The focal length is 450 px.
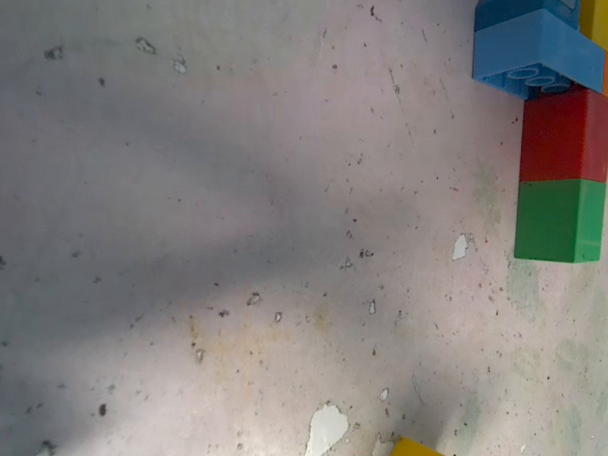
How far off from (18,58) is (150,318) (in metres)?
0.063

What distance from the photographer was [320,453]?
0.524 ft

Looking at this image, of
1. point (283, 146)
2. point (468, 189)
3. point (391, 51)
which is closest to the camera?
point (283, 146)

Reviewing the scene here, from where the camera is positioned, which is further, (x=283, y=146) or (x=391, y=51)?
(x=391, y=51)

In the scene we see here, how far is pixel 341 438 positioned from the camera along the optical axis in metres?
0.165

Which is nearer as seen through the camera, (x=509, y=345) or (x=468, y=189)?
(x=468, y=189)

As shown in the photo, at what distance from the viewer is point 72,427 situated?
0.374 ft

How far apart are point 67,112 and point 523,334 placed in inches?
9.27

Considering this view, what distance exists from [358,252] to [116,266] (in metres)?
0.083

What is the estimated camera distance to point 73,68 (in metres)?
0.114

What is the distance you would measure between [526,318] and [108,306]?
217 millimetres

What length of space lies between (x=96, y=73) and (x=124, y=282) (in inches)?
1.88

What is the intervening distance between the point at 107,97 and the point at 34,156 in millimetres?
21

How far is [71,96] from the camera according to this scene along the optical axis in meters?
0.114

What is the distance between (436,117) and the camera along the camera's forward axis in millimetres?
190

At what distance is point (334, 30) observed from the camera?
0.518ft

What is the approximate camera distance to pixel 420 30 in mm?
183

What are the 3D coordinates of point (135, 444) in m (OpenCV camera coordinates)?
(-0.045, 0.055, 0.123)

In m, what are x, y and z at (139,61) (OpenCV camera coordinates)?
(-0.041, -0.038, 0.122)

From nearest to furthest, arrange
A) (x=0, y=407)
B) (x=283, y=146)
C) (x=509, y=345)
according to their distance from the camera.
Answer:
1. (x=0, y=407)
2. (x=283, y=146)
3. (x=509, y=345)

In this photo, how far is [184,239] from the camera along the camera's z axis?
5.10 inches

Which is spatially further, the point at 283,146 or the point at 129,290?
the point at 283,146

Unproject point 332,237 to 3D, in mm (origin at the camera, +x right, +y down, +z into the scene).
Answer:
(10, 4, 160)
